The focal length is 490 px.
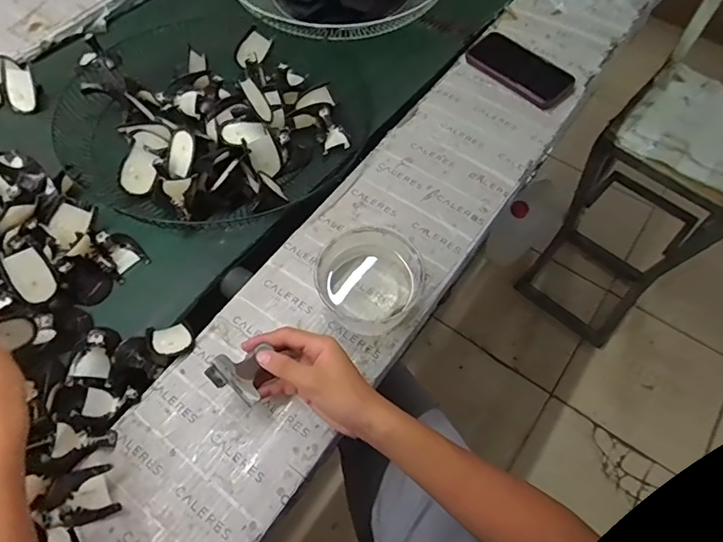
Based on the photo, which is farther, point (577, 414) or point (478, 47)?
point (577, 414)

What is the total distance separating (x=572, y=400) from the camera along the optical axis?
1.344m

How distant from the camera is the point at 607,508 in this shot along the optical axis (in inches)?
47.22

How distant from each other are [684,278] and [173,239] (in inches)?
57.74

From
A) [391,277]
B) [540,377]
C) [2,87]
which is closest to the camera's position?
[391,277]

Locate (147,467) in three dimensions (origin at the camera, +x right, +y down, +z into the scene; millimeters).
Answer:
(-217, 199, 495)

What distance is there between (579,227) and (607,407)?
22.84 inches

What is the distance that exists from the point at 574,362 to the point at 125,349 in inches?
48.95

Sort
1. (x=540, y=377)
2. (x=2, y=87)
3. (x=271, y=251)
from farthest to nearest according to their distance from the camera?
(x=540, y=377)
(x=2, y=87)
(x=271, y=251)

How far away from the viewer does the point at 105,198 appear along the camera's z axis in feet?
2.133

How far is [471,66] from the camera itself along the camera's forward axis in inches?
29.84

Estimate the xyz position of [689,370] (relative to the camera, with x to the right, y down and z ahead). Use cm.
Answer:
(96.6, 29.2, 141.7)

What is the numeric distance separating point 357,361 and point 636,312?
1228 millimetres

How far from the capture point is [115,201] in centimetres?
65.1

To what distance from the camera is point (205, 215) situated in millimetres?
634

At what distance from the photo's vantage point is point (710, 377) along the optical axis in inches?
55.58

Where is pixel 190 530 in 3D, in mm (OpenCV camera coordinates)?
(-164, 248, 468)

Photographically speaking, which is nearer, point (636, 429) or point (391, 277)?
point (391, 277)

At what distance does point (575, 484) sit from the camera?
1.232 metres

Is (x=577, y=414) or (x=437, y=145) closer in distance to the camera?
(x=437, y=145)

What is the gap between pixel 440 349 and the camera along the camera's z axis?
141.9cm

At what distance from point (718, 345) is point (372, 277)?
1.382 m

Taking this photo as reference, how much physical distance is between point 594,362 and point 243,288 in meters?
1.192
